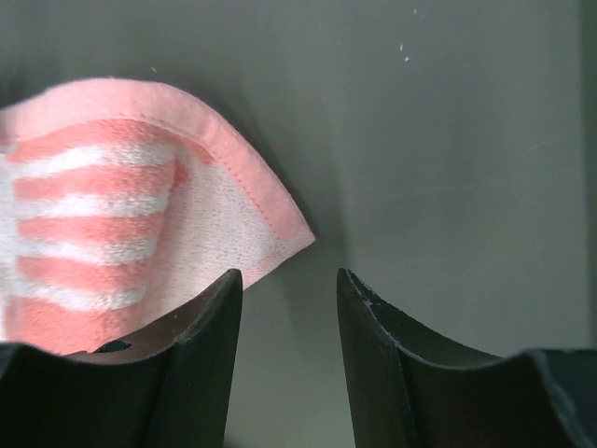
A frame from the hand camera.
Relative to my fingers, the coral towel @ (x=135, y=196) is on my left.
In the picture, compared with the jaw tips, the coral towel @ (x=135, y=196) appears higher.
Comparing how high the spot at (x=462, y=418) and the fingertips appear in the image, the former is lower.
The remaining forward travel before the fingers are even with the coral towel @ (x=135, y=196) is 1.8 cm.
